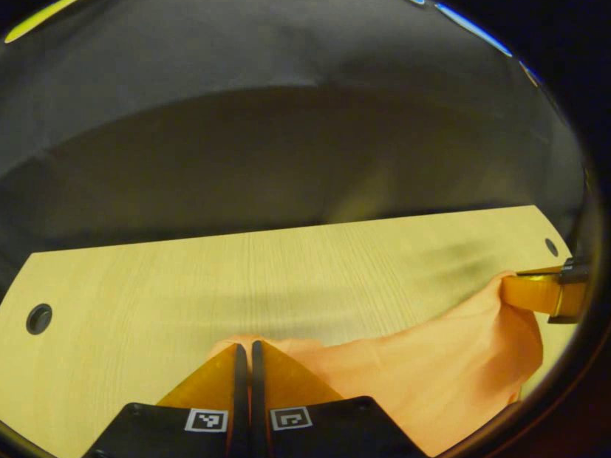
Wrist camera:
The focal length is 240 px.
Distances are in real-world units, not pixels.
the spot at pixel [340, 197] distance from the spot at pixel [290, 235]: 0.079 m
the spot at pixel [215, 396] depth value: 0.069 m
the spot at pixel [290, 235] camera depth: 0.284 m
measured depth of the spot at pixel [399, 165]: 0.268 m
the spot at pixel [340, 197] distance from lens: 0.282 m
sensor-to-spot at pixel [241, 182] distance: 0.240 m
